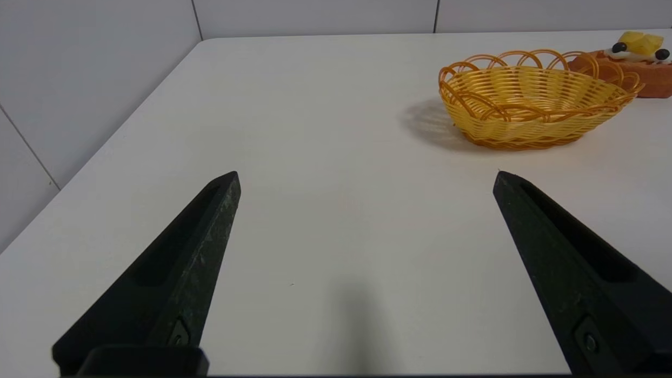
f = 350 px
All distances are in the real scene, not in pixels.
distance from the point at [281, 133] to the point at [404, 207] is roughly 159mm
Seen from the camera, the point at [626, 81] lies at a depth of 370mm.
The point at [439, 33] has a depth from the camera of 586mm.
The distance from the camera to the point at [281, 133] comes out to 370mm.
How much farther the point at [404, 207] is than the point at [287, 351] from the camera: 80mm.
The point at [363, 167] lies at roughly 324mm from the camera.
